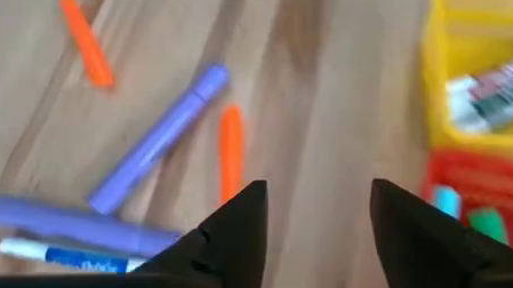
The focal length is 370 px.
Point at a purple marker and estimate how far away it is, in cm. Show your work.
Pixel: (114, 188)
Edges: (95, 209), (226, 67)
Span in the image = √((226 − 95)² + (209 − 67)²) = 193 px
True span ≈ 12.0 cm
Depth = focal length × true span ÷ span in the image = 370 × 12.0 ÷ 193 = 23.0 cm
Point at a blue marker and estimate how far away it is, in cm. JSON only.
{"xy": [21, 248], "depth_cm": 21.3}
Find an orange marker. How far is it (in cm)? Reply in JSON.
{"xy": [99, 73], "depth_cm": 25.5}
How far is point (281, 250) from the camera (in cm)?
22.6
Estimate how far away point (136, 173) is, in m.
0.225
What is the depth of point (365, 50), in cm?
27.7
